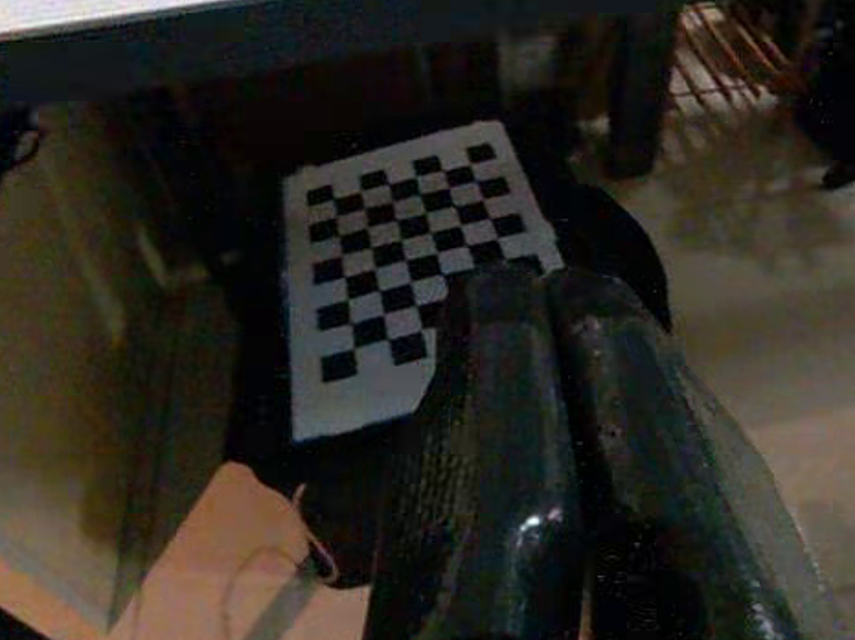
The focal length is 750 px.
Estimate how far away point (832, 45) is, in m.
1.105
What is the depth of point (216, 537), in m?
0.848
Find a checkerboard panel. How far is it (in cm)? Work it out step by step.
Pixel: (409, 267)
Endpoints: (284, 311), (556, 237)
Apparent size = √((556 - 284)² + (311 - 237)²) = 282 px
Physical size ≈ 28.3 cm
Distance from the camera = focal length × physical size / apparent size = 750 × 28.3 / 282 = 75.3 cm
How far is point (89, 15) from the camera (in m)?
0.151
